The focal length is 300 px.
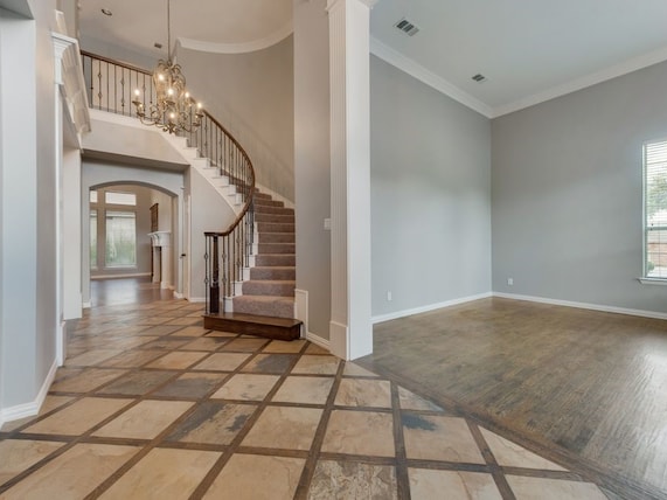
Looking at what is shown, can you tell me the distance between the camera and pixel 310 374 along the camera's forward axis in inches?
95.9

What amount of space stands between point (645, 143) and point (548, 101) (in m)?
1.62

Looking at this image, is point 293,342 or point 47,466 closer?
point 47,466

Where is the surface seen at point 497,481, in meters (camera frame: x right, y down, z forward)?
(0.72, 1.02, 1.30)

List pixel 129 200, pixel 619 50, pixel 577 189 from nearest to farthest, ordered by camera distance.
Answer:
pixel 619 50 → pixel 577 189 → pixel 129 200

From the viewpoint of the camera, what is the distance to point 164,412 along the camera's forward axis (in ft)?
6.24

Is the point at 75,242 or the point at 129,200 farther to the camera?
the point at 129,200

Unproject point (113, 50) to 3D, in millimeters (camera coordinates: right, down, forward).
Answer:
(-4596, -4188, 6539)

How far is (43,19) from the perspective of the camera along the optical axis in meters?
2.24

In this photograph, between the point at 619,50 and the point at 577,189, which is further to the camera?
the point at 577,189

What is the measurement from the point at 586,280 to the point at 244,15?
7.55 metres

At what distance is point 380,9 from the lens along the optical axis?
141 inches

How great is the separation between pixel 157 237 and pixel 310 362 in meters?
8.73

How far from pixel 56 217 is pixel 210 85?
5.19 meters

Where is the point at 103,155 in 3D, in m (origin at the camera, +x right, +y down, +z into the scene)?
(-3.78, -1.55, 5.13)

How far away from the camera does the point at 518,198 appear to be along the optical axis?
218 inches

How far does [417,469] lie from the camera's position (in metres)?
1.39

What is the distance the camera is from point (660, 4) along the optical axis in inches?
128

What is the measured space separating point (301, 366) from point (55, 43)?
333cm

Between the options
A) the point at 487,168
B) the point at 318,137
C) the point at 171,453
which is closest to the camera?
the point at 171,453

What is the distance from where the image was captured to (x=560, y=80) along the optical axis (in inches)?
188

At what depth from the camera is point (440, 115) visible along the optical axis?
5065mm

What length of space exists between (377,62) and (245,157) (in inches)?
114
